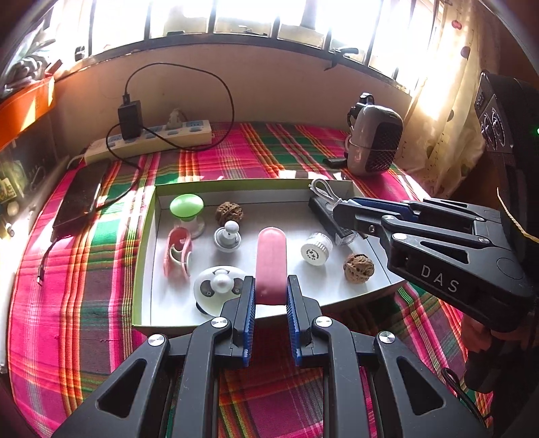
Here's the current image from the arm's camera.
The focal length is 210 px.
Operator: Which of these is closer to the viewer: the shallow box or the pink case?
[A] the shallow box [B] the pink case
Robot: [B]
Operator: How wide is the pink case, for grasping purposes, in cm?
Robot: 1.7 cm
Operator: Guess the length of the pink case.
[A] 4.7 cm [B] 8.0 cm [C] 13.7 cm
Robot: [A]
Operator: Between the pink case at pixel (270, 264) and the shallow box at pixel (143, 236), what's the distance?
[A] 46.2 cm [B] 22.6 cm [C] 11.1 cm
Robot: [C]
